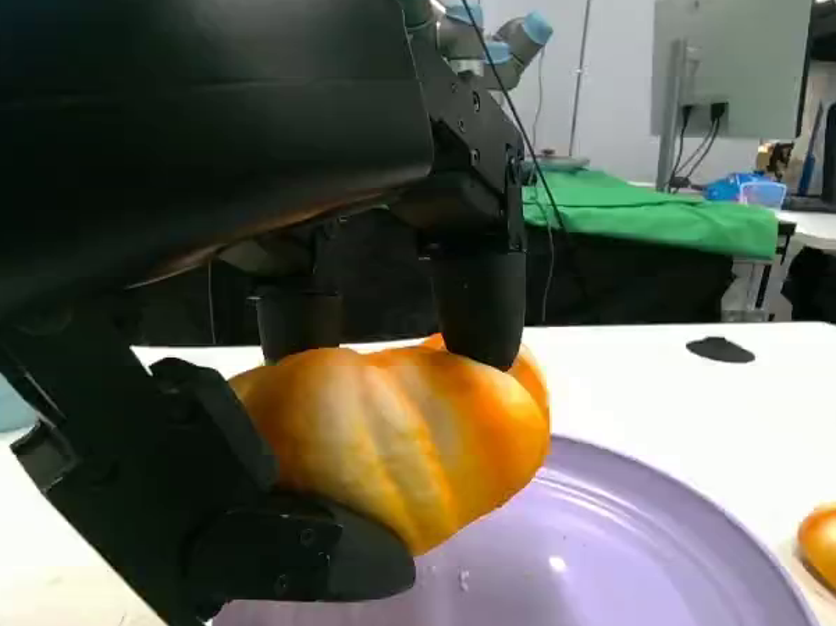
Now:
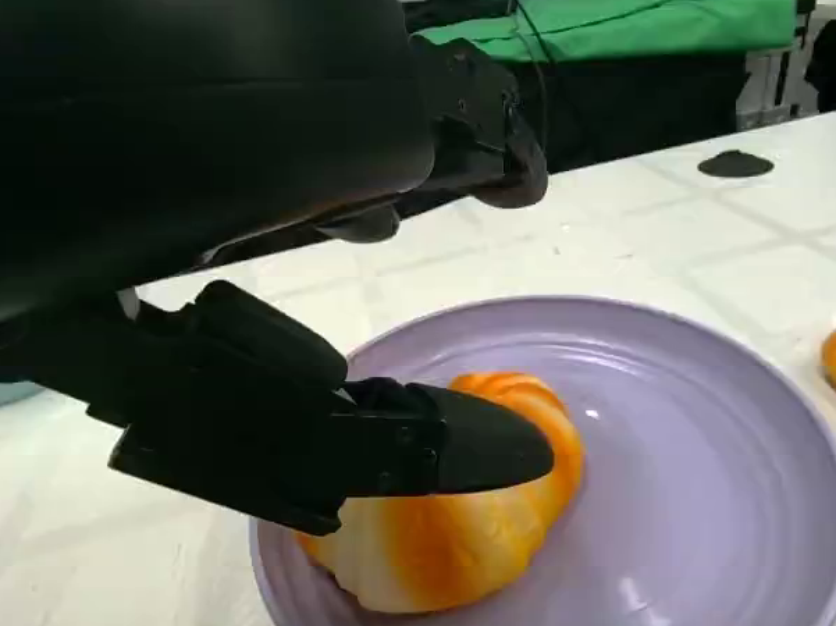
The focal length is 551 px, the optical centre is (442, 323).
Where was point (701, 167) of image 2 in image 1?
[689, 346]
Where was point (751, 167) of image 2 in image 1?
[735, 355]
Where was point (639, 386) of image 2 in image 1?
[618, 534]
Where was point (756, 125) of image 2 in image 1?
[739, 321]
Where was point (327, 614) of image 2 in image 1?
out of view
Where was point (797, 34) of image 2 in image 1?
[778, 251]
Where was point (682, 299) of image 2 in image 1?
[664, 461]
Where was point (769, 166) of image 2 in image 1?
[751, 357]
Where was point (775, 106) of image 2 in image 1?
[756, 308]
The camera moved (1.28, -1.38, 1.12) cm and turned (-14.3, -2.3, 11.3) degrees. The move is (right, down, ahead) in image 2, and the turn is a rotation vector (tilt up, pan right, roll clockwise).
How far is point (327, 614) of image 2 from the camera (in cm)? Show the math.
In image 1: out of view, so can't triangulate
Depth by eye ≈ 17.0 cm
